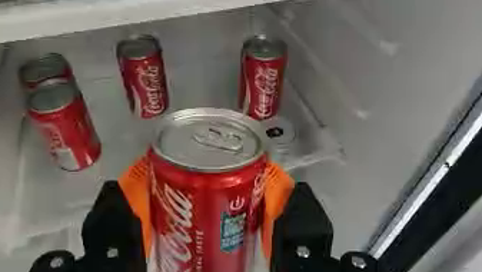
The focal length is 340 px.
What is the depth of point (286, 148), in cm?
45.7
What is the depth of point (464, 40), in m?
0.242
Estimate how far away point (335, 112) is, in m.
0.416
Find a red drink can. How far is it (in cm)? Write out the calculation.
Position in the image: (49, 68)
Edge pixels: (18, 76), (68, 65)
Apparent span = sqrt((68 - 18)^2 + (76 - 65)^2) = 51 px
True span ≈ 5.7 cm
Distance from the camera = focal length * true span / apparent span = 340 * 5.7 / 51 = 38.0 cm
